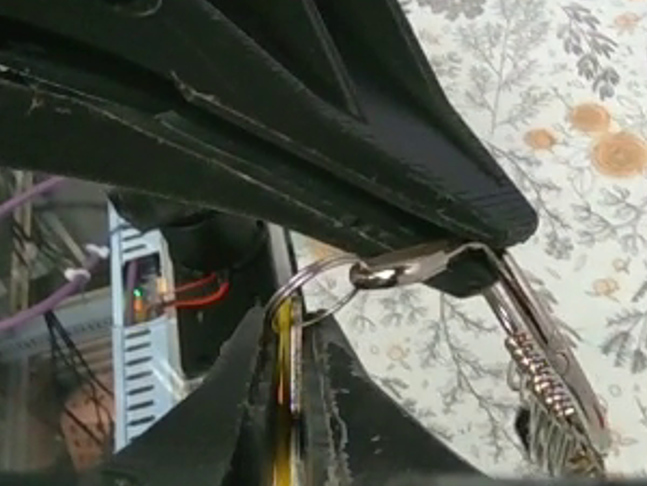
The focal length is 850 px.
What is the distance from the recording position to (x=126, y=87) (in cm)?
13.7

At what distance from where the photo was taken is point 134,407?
542 mm

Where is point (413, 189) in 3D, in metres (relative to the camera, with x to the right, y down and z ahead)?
(0.015, -0.009, 0.141)

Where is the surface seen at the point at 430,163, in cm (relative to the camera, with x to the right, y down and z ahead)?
(1.8, -1.4, 14.5)

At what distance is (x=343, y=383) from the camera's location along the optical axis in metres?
0.11

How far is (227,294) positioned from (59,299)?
128 millimetres

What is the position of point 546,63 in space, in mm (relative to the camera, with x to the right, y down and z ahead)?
(169, -136, 643)

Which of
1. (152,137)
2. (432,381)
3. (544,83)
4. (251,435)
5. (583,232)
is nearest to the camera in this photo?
(251,435)

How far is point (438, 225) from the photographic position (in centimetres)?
14.9

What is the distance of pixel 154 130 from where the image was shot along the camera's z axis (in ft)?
0.45

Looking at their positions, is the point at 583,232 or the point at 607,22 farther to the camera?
the point at 607,22

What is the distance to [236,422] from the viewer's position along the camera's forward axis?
0.304 feet

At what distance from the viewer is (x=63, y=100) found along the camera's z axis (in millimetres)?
133

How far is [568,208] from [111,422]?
12.97 inches

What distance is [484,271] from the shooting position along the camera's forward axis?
15.2cm

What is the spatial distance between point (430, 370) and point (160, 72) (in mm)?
408

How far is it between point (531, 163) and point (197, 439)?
1.749 feet

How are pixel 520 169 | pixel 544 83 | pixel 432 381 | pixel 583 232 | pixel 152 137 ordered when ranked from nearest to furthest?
1. pixel 152 137
2. pixel 432 381
3. pixel 583 232
4. pixel 520 169
5. pixel 544 83

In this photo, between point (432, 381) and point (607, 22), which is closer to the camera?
point (432, 381)

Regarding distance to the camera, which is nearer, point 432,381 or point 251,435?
point 251,435

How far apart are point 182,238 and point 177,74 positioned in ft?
1.40

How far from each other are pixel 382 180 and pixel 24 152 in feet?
0.20

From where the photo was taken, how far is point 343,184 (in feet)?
0.48
